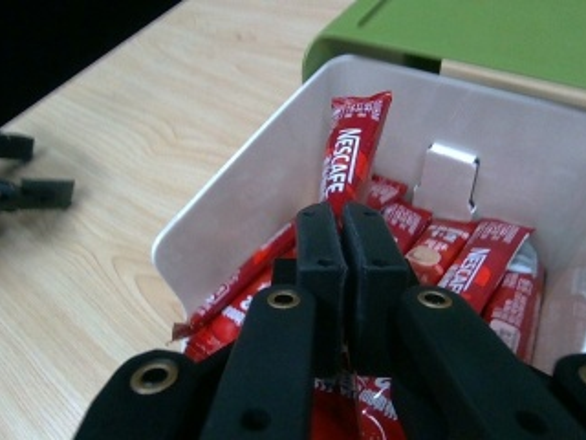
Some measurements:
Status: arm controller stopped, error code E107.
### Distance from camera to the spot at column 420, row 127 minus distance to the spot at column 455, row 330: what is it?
0.131 meters

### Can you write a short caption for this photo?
A black gripper reaches into a white bin of red Nescafe sachets.

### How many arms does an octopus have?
An octopus has eight arms.

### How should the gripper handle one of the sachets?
Grip it gently but firmly, so that the packet doesn't slip or burst.

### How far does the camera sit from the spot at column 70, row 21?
0.679 meters

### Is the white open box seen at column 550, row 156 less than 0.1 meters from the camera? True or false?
false

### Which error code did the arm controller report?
The arm controller reported error code E107.

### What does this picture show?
Black gripper fingers are over a white container of red Nescafe sachets on a light wooden surface, with a green object behind it.

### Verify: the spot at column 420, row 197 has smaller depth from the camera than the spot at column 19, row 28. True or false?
true

